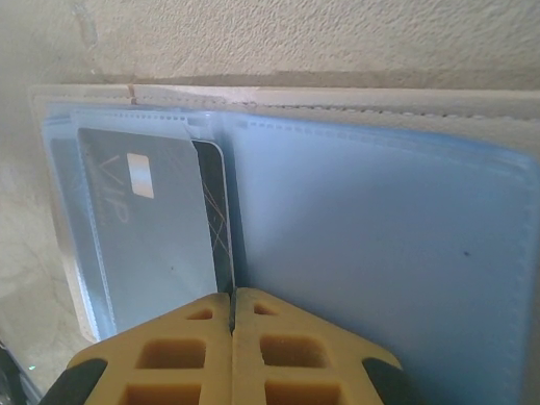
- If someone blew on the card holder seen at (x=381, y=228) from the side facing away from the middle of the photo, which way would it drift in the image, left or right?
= left
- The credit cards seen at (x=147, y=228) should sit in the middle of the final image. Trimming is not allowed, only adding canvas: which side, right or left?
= left
